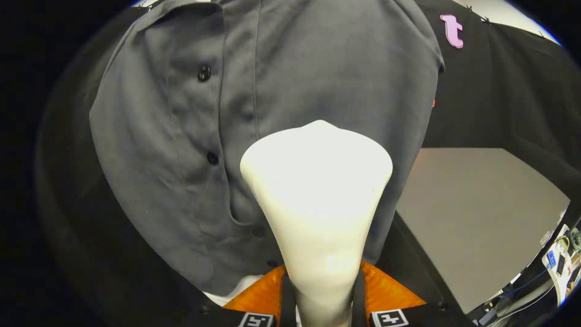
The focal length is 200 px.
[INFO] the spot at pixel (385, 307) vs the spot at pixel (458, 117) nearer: the spot at pixel (385, 307)
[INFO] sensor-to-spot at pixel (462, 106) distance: 0.726 m
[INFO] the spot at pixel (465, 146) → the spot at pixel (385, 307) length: 1.277 m
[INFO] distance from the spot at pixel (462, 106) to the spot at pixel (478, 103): 0.182 m
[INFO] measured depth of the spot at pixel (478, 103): 0.706 m
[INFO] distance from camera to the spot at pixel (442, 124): 0.780 m
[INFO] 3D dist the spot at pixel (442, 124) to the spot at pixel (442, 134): 0.064 m
